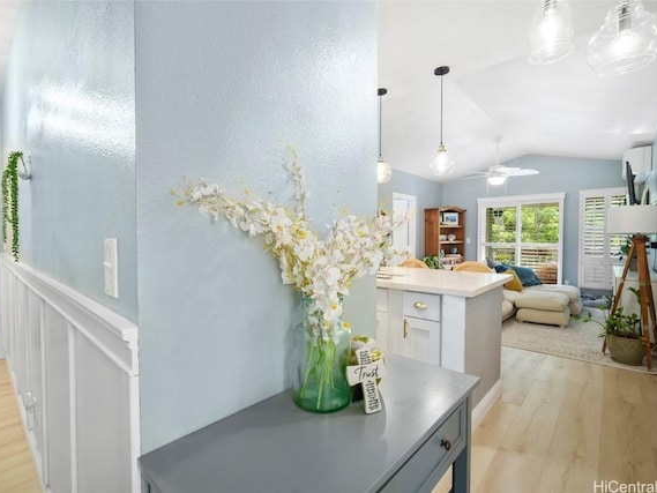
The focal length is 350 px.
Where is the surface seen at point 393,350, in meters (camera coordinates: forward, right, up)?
(2.43, 0.44, -0.71)

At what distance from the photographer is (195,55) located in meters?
0.75

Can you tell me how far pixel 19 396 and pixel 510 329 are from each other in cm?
492

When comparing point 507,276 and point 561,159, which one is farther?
point 561,159

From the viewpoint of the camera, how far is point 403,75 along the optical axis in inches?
121

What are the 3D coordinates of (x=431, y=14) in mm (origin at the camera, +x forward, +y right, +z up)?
(2150, 616, 1397)

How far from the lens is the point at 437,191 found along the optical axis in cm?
832

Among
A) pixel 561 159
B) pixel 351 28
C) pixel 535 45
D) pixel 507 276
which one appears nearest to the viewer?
pixel 351 28

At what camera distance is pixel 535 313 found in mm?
4705

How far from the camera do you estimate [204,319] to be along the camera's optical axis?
0.78m

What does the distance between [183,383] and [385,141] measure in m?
5.16

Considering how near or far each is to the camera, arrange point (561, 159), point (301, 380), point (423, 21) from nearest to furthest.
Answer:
point (301, 380)
point (423, 21)
point (561, 159)

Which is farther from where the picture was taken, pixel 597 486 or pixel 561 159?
pixel 561 159

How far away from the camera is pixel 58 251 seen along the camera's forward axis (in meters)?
1.23

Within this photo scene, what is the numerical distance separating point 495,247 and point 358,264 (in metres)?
7.91

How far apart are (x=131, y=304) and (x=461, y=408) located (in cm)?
91

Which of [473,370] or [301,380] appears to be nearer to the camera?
[301,380]

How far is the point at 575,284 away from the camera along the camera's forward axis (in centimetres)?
692

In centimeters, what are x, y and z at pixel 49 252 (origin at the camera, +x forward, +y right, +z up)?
(136, -110, -2)

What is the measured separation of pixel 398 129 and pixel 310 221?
4.45 meters

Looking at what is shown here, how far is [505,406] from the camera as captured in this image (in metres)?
2.57

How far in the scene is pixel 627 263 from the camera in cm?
349

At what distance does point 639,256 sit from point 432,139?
123 inches
